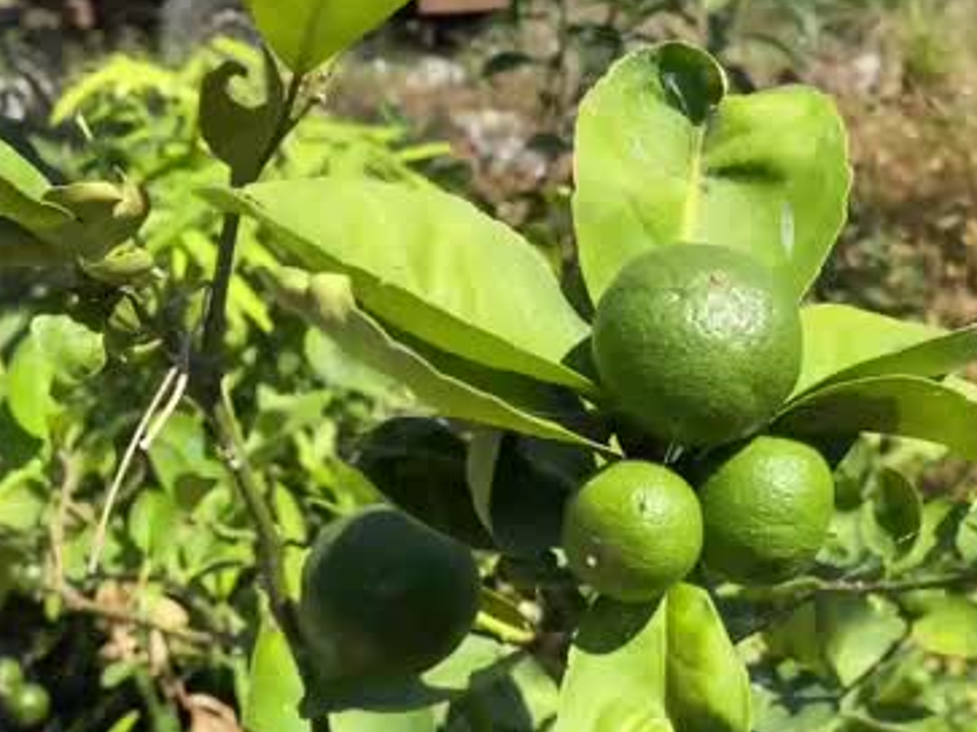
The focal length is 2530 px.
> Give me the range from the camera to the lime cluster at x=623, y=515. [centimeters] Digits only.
50.6
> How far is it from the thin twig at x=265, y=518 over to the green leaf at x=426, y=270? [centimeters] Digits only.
8.0
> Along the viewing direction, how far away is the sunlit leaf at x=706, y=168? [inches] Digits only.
22.6
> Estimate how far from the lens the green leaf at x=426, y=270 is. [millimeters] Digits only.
518
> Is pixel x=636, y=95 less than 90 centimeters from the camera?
yes
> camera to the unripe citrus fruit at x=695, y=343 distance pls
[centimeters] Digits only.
50.2
